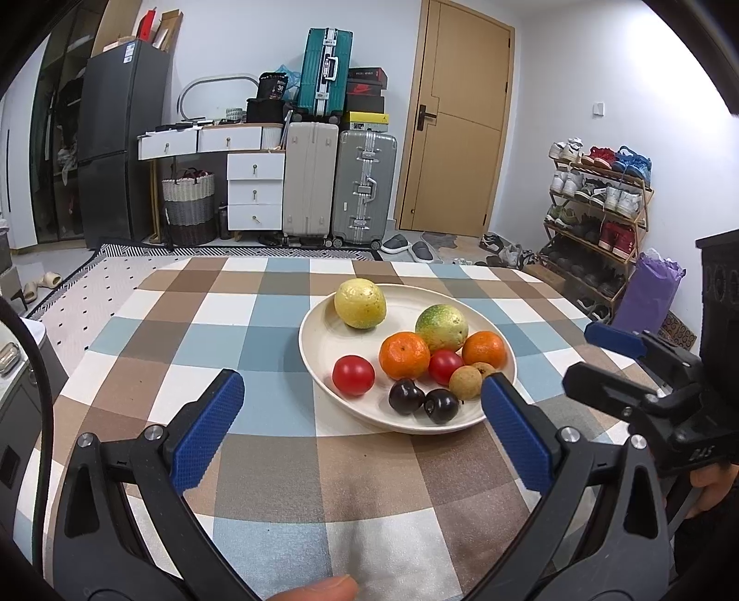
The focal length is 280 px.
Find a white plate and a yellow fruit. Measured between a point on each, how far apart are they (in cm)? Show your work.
White plate: pixel (327, 339), depth ≈ 26.6 cm
Yellow fruit: pixel (360, 303), depth ≈ 26.3 cm
Difference across the image ≈ 4.7 cm
Depth difference = 26.6 − 26.3 = 0.3 cm
Distance = √(difference across the image² + depth difference²) = √(4.7² + 0.3²) = 4.7 cm
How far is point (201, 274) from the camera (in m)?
0.356
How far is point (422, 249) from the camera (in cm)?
171.1
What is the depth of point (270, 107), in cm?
135.3
